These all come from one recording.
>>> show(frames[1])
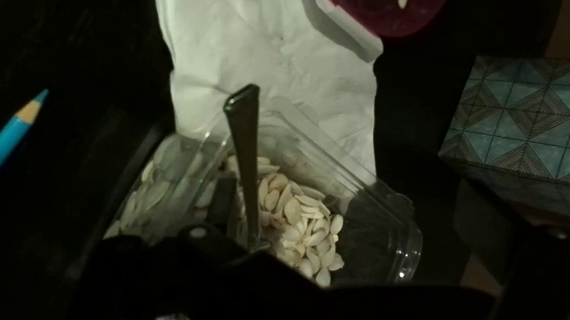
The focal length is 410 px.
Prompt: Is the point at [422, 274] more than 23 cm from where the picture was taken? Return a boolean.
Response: True

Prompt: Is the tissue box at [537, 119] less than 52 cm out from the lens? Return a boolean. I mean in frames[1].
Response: True

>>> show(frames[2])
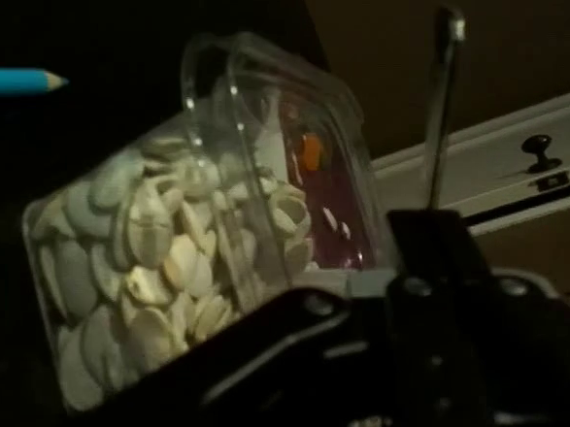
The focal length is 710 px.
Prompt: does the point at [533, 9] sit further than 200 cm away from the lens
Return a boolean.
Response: False

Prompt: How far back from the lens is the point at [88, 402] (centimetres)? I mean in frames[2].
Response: About 16.7 cm

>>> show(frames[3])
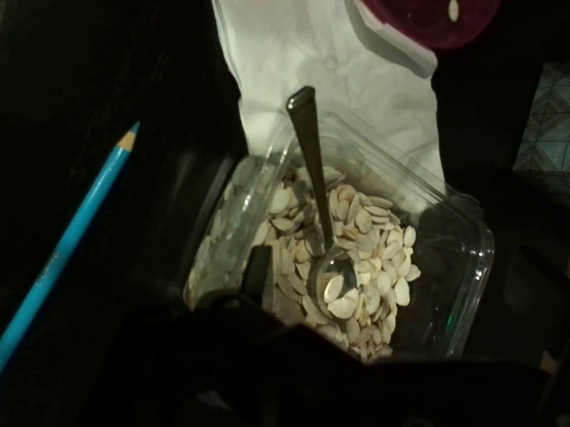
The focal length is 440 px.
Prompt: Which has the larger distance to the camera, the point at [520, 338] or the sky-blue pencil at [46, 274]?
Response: The point at [520, 338]

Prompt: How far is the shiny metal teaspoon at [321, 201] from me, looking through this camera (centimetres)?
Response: About 20.7 cm

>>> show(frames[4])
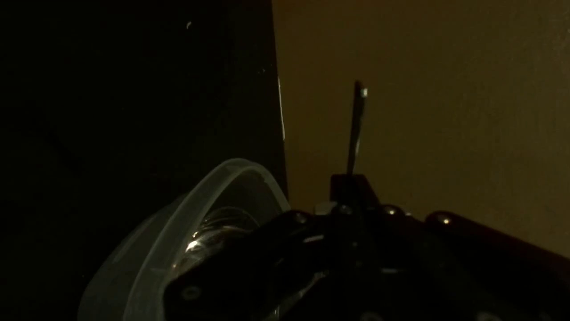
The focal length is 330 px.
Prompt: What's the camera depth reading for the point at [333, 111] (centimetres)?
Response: About 47.9 cm

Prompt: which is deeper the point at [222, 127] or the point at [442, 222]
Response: The point at [222, 127]

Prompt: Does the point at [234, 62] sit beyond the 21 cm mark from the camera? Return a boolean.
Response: True

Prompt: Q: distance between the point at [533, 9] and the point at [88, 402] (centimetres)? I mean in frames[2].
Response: About 150.6 cm

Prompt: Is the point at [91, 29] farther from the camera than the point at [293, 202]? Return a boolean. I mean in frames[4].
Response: False

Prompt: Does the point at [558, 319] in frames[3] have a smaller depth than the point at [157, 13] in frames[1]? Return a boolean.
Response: True

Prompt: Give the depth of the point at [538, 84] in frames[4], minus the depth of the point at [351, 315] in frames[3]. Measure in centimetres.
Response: 12.4 cm

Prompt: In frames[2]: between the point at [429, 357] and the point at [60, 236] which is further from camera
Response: The point at [60, 236]

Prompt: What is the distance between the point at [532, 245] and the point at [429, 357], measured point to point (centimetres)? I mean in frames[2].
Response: About 128.7 cm

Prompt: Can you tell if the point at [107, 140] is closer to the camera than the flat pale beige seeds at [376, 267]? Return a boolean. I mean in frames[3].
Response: True

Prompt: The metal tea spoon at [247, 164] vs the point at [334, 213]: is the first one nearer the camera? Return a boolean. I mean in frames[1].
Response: True

